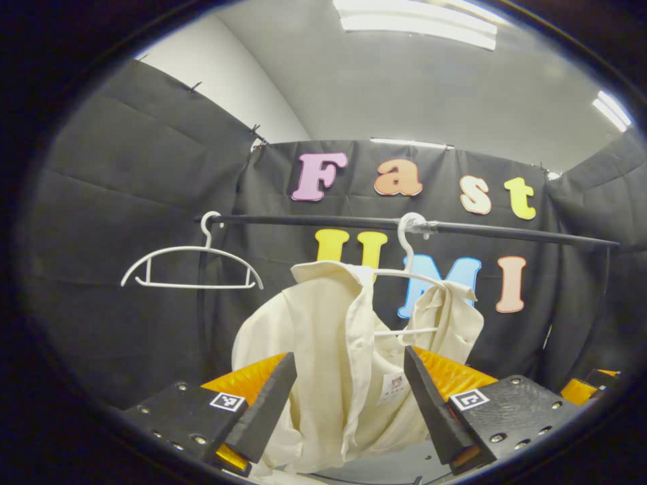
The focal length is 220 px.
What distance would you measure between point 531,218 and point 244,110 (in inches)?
79.98

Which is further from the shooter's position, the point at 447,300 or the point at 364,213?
the point at 364,213

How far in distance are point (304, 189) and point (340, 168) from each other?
246mm

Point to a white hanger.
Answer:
(411,270)

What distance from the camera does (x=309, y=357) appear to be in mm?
228

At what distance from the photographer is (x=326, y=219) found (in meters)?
0.399

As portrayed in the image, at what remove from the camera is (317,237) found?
1.058 metres

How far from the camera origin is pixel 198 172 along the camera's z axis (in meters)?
0.963

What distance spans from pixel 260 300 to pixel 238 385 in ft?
3.467

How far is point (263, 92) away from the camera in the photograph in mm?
1384

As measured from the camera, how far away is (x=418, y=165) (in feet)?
3.368

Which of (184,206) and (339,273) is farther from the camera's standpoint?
(184,206)

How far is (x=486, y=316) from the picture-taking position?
0.749 meters

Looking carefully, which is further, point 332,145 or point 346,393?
point 332,145

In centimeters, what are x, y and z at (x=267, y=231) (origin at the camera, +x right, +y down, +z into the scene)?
(-30.2, -6.8, 114.0)

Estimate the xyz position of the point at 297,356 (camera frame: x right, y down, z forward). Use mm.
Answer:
(-35, 154, 224)

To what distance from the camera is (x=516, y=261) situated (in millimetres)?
740

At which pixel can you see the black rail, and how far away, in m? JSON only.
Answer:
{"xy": [490, 230], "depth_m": 0.289}

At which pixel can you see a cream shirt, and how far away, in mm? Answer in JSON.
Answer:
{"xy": [327, 349], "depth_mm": 234}

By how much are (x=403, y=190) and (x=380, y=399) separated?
1018 millimetres
